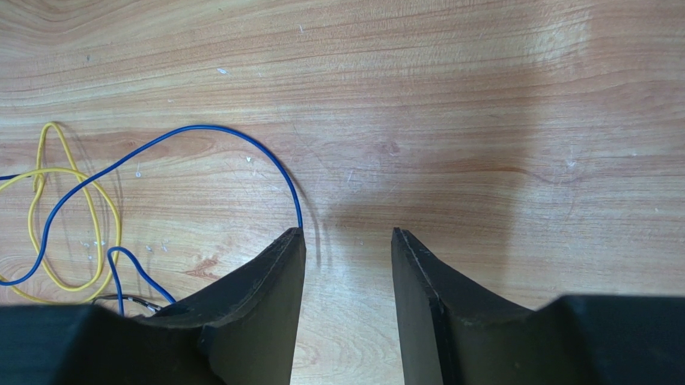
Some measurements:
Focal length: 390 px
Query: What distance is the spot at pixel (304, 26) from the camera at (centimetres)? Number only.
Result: 15.4
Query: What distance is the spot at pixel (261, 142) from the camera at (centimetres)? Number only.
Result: 17.1
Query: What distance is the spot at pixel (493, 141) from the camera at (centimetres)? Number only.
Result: 13.6
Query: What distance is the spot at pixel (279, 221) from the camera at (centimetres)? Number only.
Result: 17.4
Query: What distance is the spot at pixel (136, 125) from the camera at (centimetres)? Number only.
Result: 19.6
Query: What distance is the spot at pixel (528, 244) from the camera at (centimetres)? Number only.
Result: 13.7
